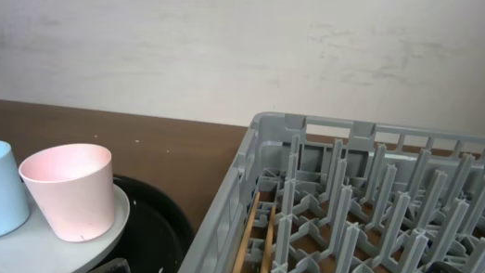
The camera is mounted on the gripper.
> Seen from the camera, does reaching the light-blue cup near (4, 203) from its left put the hand between the pink cup near (80, 188) and the light-blue cup near (4, 203)?
(a) yes (b) no
(b) no
> If this photo were mirrored horizontally, would the pink cup near (80, 188) appear to the left or right of the light-blue cup near (4, 203)?
(a) right (b) left
(b) left
